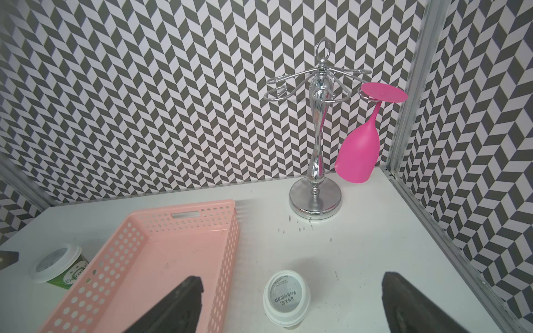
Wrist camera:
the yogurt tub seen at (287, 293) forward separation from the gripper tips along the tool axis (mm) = 126
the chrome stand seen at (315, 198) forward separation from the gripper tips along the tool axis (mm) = 362
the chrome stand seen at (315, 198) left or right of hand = right
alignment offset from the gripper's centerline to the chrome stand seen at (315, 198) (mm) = right by 92 / down by 191
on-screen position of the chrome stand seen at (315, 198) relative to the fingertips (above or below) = above
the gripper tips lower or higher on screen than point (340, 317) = higher
